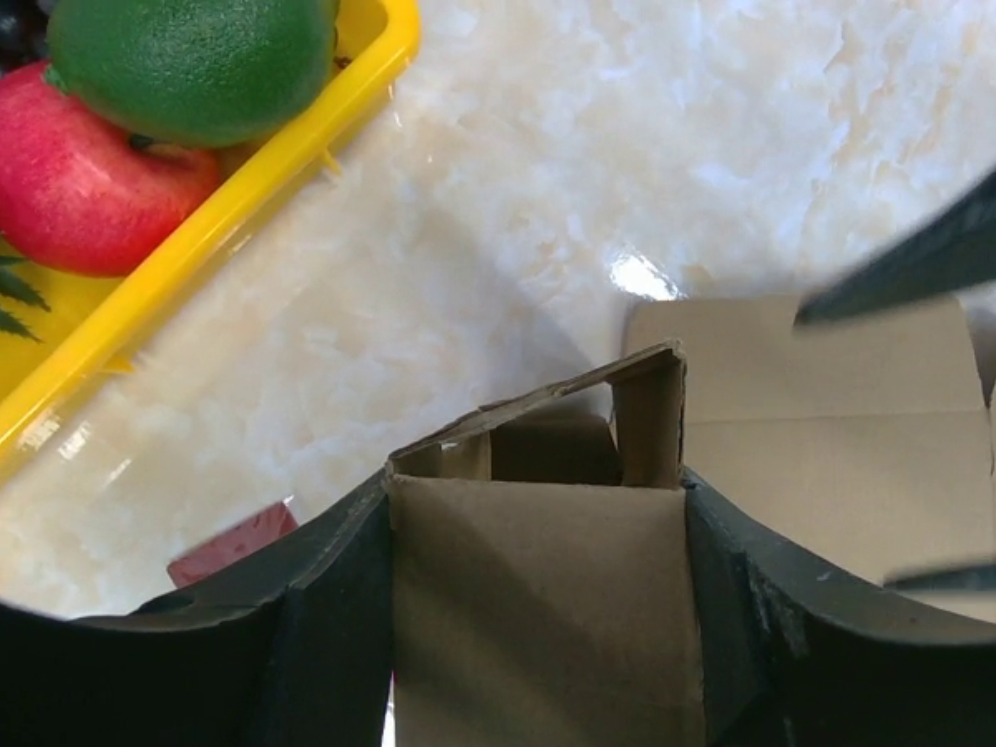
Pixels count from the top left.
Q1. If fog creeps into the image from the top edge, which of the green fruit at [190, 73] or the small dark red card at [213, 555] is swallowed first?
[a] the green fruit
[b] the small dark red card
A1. [a] the green fruit

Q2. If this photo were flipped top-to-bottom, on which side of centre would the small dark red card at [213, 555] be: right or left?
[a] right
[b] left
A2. [b] left

